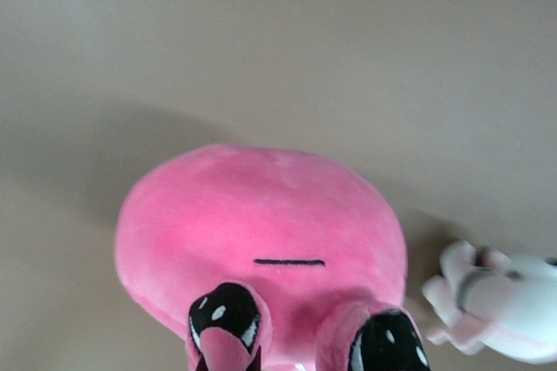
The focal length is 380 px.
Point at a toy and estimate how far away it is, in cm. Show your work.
Position in the image: (281, 248)
Endpoints: (162, 322), (406, 264)
Size in the image = √((406 − 162)² + (322 − 264)²) = 251 px
Actual size ≈ 14.0 cm
Depth = focal length × actual size / size in the image = 380 × 14.0 / 251 = 21.2 cm
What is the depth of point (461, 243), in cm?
47.6
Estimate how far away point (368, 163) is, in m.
0.452
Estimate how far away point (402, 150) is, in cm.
44.6
